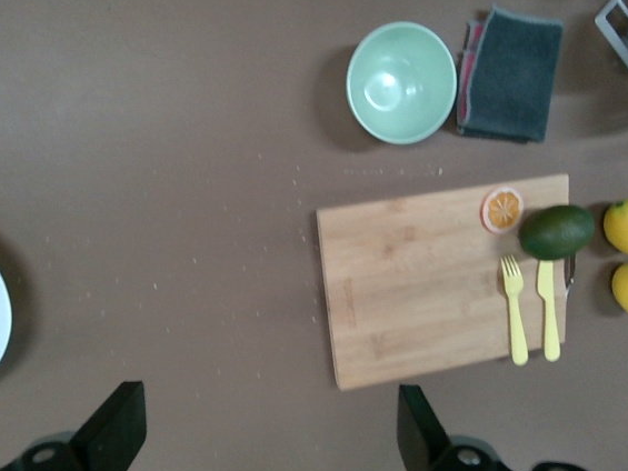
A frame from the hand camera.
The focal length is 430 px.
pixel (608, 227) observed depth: 56.9 cm.
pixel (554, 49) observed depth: 51.4 cm.
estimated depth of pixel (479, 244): 54.6 cm.
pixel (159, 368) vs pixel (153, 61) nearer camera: Pixel (153, 61).
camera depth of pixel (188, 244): 49.6 cm.
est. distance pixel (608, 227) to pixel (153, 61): 59.5 cm.
